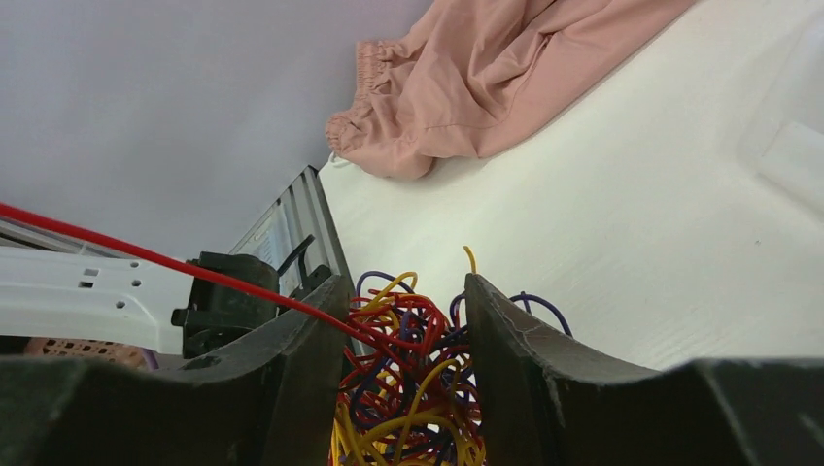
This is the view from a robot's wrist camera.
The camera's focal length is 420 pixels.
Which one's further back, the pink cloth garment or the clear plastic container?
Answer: pink cloth garment
